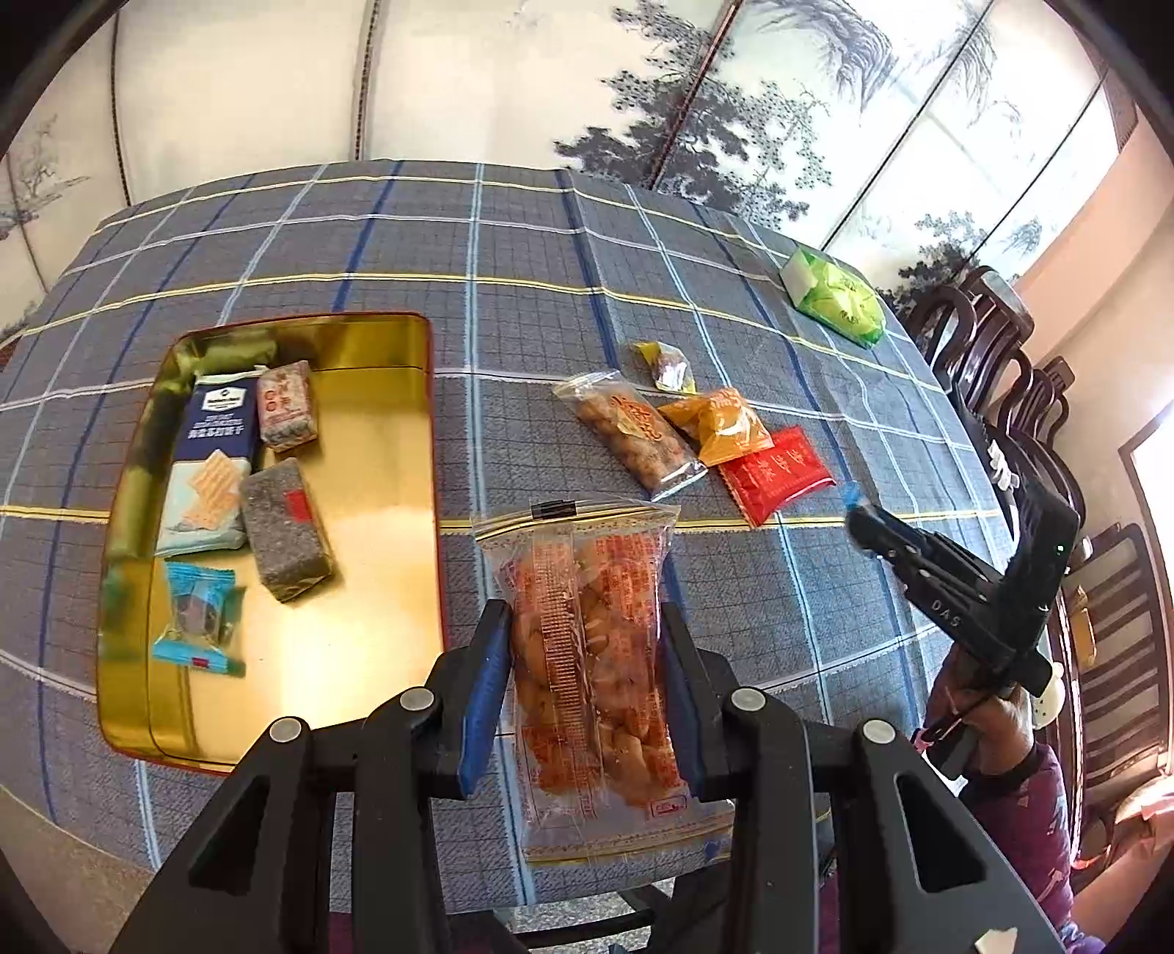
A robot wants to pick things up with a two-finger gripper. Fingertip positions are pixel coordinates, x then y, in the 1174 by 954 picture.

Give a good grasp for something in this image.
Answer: [[231, 541], [355, 529]]

